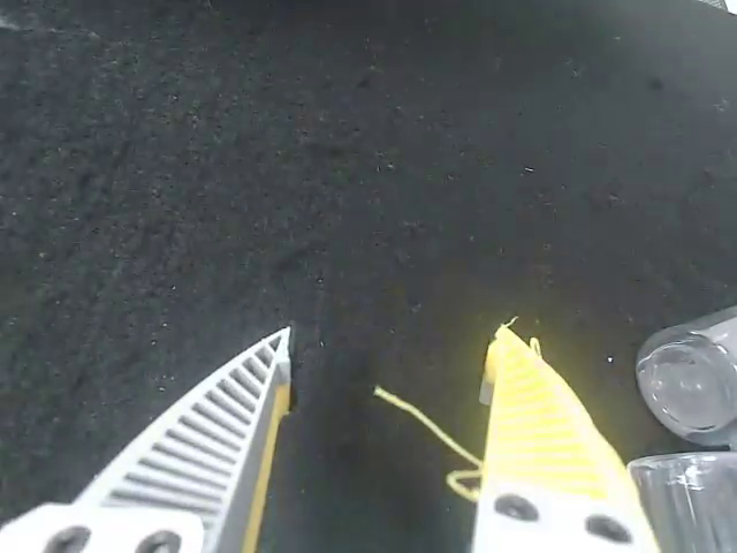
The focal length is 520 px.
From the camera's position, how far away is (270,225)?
0.198 meters

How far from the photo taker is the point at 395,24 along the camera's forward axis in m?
0.272

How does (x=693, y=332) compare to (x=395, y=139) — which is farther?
(x=395, y=139)

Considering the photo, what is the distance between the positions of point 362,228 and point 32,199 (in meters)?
0.117

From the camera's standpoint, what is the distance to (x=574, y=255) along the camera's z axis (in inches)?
8.98

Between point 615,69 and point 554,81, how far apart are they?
0.156 ft

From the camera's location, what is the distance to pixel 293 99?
0.230 metres

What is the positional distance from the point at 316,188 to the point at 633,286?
14.3 centimetres

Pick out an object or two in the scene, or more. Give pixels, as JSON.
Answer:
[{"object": "loose yellow strand", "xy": [430, 424]}]

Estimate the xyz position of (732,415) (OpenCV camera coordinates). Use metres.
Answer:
(0.124, 0.048, 0.172)

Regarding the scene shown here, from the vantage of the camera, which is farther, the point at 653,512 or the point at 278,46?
the point at 278,46

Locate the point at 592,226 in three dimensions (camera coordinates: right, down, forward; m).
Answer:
(0.108, -0.020, 0.239)

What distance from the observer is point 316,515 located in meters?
0.157

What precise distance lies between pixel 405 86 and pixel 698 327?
16.1 cm

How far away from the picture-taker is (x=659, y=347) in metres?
0.195

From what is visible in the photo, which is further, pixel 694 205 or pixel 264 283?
pixel 694 205

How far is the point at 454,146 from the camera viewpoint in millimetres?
241

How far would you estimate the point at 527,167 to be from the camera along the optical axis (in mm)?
247
